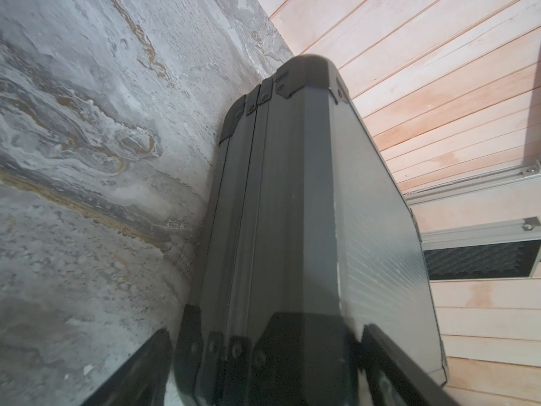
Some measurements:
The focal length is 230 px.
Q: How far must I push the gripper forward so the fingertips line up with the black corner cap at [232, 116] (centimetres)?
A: Still 13.8 centimetres.
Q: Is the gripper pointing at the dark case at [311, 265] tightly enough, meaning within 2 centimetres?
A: No.
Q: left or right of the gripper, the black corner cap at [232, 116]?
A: From what I can see, left.
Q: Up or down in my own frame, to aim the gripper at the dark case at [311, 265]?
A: In the tool frame, the vertical direction toward the dark case at [311, 265] is up.
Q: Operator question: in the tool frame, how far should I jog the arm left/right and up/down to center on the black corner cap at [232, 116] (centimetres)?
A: Shift 2.8 centimetres to the left and 6.6 centimetres up.
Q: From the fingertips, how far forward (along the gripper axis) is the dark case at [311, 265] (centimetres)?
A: Estimated 1.2 centimetres.
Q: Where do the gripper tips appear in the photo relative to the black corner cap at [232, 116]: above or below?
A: The gripper tips appear below the black corner cap at [232, 116] in the photo.
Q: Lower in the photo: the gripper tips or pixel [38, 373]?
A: In the photo, pixel [38, 373] appears lower than the gripper tips.
